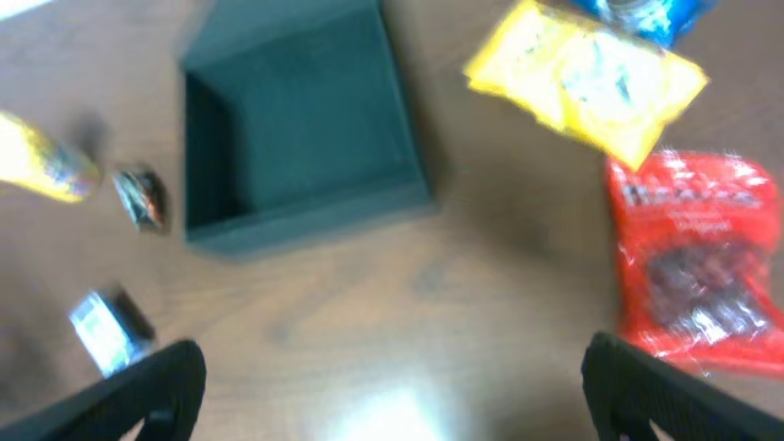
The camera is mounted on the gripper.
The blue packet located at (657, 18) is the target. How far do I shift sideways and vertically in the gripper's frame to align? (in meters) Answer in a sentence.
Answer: The in-plane displacement from the gripper axis to the blue packet located at (657, 18) amounts to 0.227m to the right and 0.087m up.
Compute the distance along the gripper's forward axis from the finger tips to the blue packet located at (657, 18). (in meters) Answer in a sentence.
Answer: Ignoring sideways offset, the blue packet located at (657, 18) is ahead of the fingertips along the tool axis by 0.306m.
